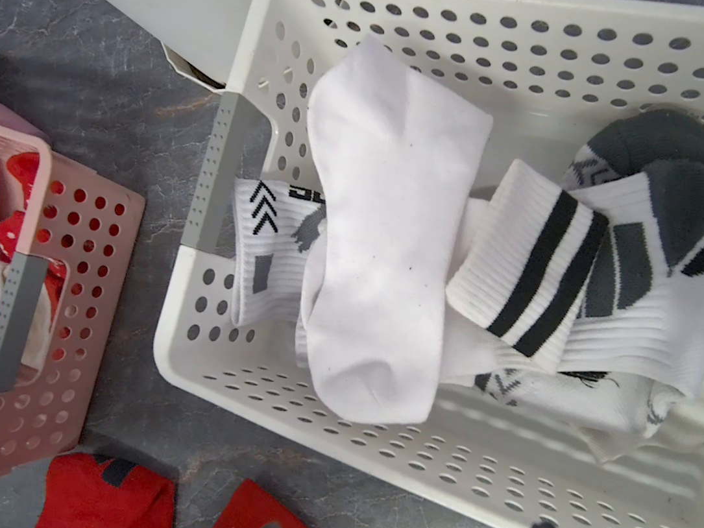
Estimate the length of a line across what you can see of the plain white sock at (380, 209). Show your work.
Physical size ~ 16.1 cm
Opposite edges: (338, 415), (410, 68)
Size in pixels = sqrt((410 - 338)**2 + (415 - 68)**2) = 354 px
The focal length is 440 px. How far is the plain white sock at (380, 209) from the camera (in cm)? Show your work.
Depth = focal length * physical size / size in pixels = 440 * 16.1 / 354 = 20.0 cm
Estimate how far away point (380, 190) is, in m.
0.21
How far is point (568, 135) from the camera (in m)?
0.26
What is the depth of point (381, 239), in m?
0.21
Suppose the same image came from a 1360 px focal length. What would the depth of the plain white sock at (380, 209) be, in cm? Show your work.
Depth = focal length * physical size / size in pixels = 1360 * 16.1 / 354 = 61.9 cm
